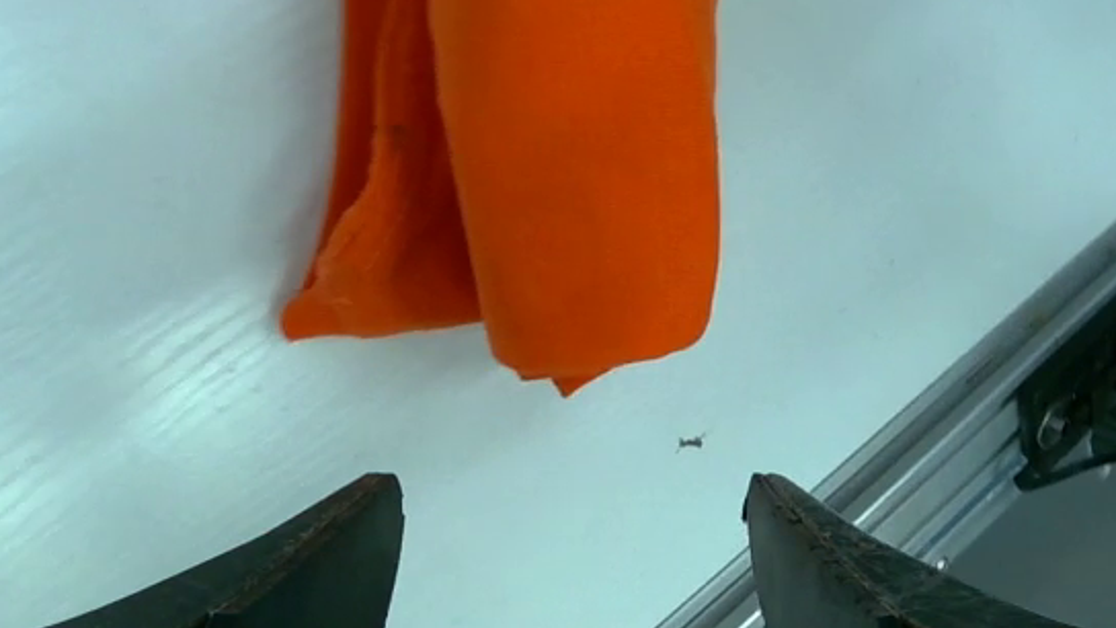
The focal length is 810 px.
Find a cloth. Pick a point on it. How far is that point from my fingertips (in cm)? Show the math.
Where the fingertips would meet: pixel (569, 474), depth ≈ 14.9 cm
Cloth: pixel (524, 187), depth ≈ 17.5 cm
Ahead = object depth - fingertip depth = 17.5 - 14.9 = 2.6 cm
Right of the fingertips ≈ -1.1 cm
Down from the fingertips ≈ -5.9 cm
Total distance = √(ahead² + right² + down²) = √(2.6² + (-1.1)² + (-5.9)²) = 6.5 cm
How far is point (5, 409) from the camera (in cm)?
18.1
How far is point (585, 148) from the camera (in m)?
0.173
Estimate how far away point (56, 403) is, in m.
0.186
